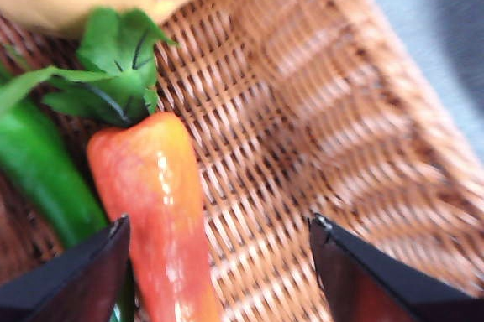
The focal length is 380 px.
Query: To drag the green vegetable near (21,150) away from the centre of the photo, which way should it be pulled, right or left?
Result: left
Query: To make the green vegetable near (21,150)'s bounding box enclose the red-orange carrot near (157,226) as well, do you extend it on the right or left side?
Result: right
